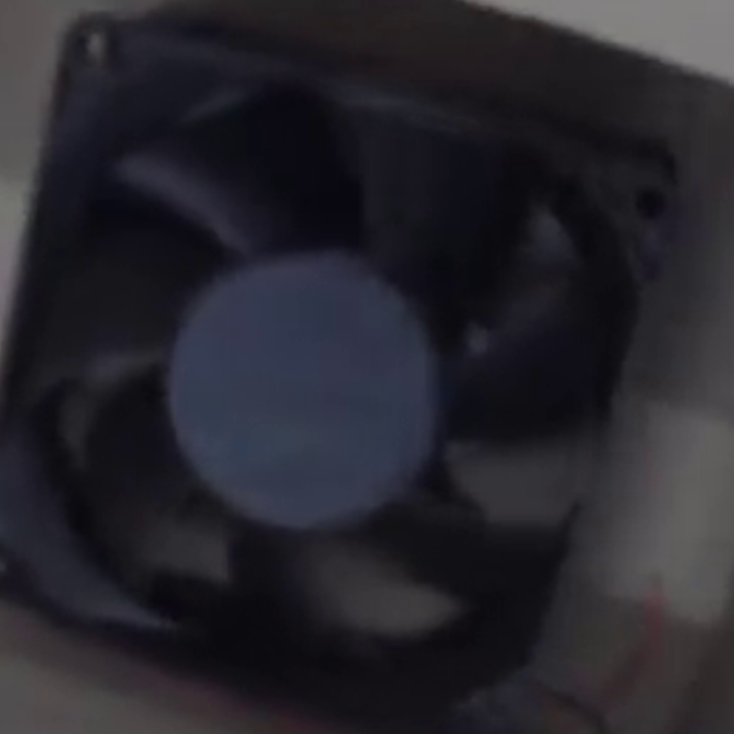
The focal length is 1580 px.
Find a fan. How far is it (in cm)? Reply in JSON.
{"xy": [325, 311], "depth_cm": 23.7}
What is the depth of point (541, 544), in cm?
24.2
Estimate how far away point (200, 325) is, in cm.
24.1
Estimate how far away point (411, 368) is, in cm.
23.7
